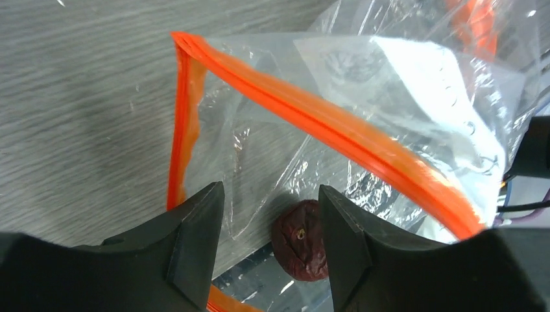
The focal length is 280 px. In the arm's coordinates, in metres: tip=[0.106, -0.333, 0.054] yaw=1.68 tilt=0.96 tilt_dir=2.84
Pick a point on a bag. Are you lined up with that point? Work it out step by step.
Bag: pixel (384, 117)
Where the gripper would land, going straight down: (239, 183)
Error right in the image ≈ 0.127 m
Error up in the image ≈ 0.049 m
Image right, in the arm's axes = (cos(yaw), sin(yaw)) = (cos(1.68), sin(1.68)) = (-0.109, 0.994)
Image up, in the arm's axes = (-sin(yaw), cos(yaw)) = (-0.994, -0.109)
Move = error right × image right + error up × image up = 0.127 × (-0.109, 0.994) + 0.049 × (-0.994, -0.109) = (-0.063, 0.121) m
Goal = tip + move = (0.106, -0.333) + (-0.063, 0.121) = (0.043, -0.212) m
Distance to move = √((-0.063)² + 0.121²) = 0.136 m
Lined up (within 0.02 m)? 0.136 ≥ 0.02, so no
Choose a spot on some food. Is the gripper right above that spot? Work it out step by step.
Food: pixel (296, 234)
Where the gripper would land, going straight down: (239, 183)
Error right in the image ≈ 0.033 m
Error up in the image ≈ -0.034 m
Image right, in the arm's axes = (cos(yaw), sin(yaw)) = (cos(1.68), sin(1.68)) = (-0.109, 0.994)
Image up, in the arm's axes = (-sin(yaw), cos(yaw)) = (-0.994, -0.109)
Move = error right × image right + error up × image up = 0.033 × (-0.109, 0.994) + (-0.034) × (-0.994, -0.109) = (0.030, 0.037) m
Goal = tip + move = (0.106, -0.333) + (0.030, 0.037) = (0.136, -0.296) m
Distance to move = √(0.030² + 0.037²) = 0.048 m
Lined up (within 0.02 m)? 0.048 ≥ 0.02, so no
